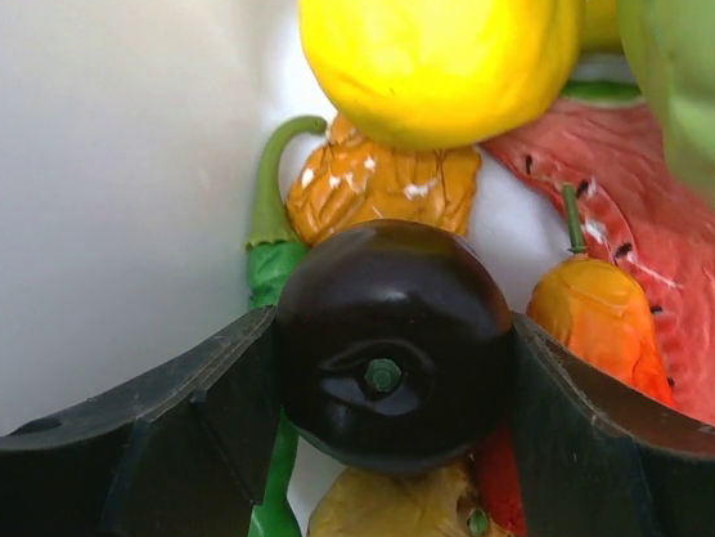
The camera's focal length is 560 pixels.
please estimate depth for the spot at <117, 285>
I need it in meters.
Its depth is about 0.126 meters.
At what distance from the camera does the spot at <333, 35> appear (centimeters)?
13.2 centimeters, roughly.
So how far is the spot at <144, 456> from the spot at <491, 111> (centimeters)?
Best guess: 10.2 centimeters.
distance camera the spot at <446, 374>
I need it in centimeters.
That's 12.1 centimeters.
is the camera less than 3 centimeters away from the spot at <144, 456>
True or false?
false
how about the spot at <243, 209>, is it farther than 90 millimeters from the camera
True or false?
true
